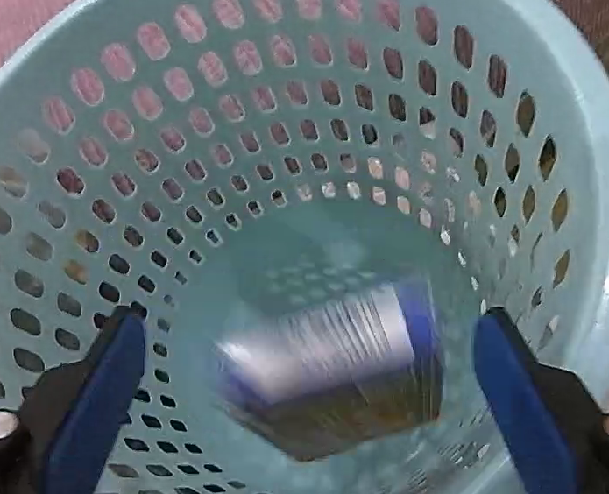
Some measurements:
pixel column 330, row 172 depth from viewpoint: 337 mm.
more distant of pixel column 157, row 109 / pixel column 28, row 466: Pixel column 157, row 109.
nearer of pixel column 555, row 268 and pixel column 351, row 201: Pixel column 555, row 268.
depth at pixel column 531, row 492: 79 mm.
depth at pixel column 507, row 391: 96 mm.
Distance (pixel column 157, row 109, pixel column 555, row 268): 212 mm.
